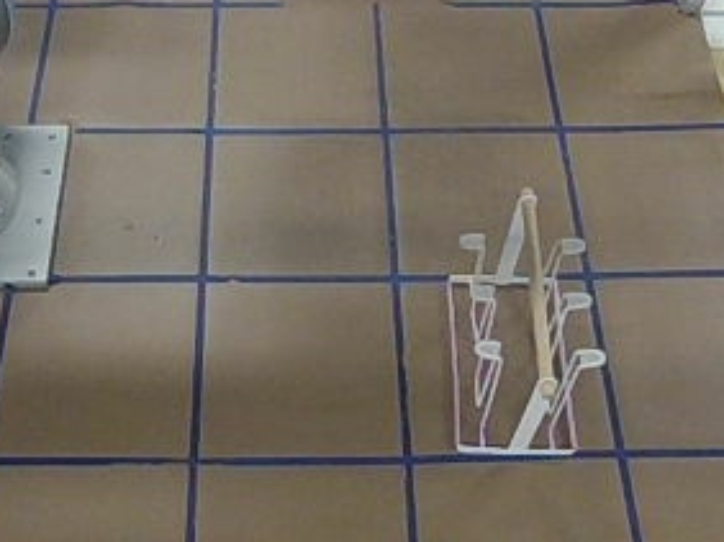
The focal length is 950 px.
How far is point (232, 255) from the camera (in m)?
1.19
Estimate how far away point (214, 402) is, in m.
1.10
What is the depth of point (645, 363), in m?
1.12
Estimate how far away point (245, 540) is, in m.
1.02
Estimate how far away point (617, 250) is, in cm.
119.4
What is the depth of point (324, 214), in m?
1.23
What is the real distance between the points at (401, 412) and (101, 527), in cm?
35.9
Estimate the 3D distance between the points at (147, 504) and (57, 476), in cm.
10.7
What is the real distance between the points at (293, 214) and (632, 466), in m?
0.51
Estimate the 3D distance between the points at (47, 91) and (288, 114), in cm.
34.4
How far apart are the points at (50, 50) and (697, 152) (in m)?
0.92
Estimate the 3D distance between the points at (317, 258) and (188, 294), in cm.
16.8
